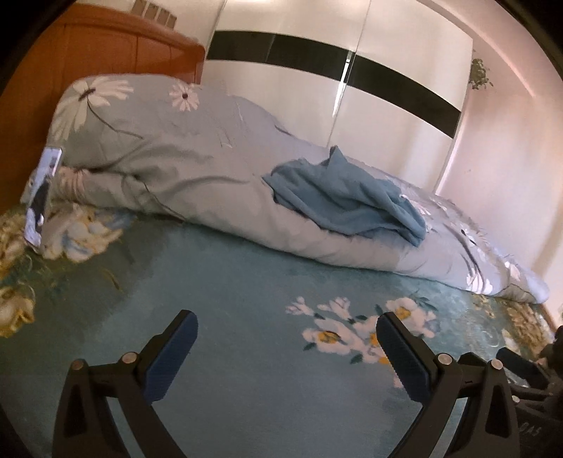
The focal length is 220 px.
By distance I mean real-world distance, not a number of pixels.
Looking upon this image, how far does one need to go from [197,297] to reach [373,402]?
0.694 ft

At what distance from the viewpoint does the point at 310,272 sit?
0.300 metres

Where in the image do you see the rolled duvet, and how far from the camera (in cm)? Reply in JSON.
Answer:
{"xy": [197, 166], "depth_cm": 29.8}

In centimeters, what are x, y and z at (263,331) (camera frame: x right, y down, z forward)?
(-2.2, 8.6, 20.5)

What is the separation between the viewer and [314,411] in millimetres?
143

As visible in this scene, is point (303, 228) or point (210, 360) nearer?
point (210, 360)

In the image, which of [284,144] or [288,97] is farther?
[288,97]

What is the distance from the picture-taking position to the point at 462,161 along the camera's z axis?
7.314ft

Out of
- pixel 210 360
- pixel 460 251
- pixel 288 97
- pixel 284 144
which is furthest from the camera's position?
pixel 288 97

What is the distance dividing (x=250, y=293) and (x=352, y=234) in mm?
179

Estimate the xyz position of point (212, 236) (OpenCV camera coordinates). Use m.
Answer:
(-0.108, -0.014, 0.307)

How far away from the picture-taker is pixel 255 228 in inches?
11.59

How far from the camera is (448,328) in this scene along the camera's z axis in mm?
249

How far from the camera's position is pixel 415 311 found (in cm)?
27.1

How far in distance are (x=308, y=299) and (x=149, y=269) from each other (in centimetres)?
20.0

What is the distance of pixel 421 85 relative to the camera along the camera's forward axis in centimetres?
108.2

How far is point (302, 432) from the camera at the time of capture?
0.411ft

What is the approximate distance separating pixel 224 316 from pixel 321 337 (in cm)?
10.4
